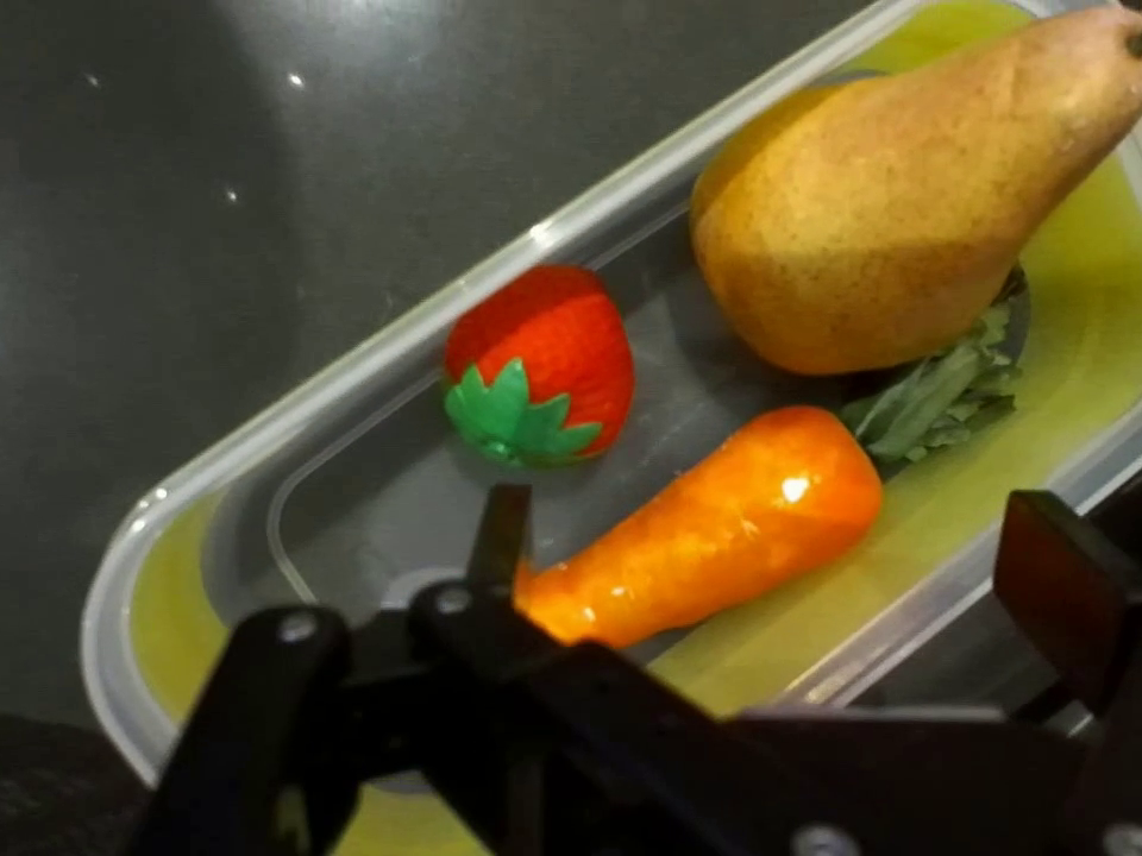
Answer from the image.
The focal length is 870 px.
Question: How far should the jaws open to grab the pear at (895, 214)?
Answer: 5.1 cm.

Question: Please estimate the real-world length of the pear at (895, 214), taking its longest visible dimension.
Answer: 8.2 cm.

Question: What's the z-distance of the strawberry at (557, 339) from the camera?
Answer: 18.0 cm.

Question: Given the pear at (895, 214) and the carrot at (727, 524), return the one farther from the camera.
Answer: The carrot.

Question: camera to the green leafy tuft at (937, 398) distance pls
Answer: 21.9 cm.

